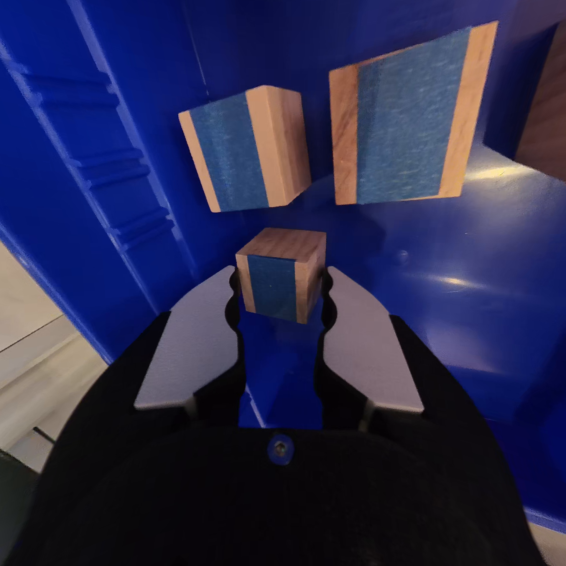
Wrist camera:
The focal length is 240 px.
Query: So how far away from us is pixel (343, 197) in this picture? (Unit: inches)
Result: around 3.4 inches
Query: Which of pixel (544, 286) or pixel (67, 207) is the shorter distance from the camera?
Result: pixel (67, 207)
Query: Of the two, pixel (253, 319) and pixel (349, 21), which is closest to the camera?
Result: pixel (349, 21)
Query: Which is farther away in this picture, pixel (123, 391) or pixel (125, 179)?
Result: pixel (125, 179)
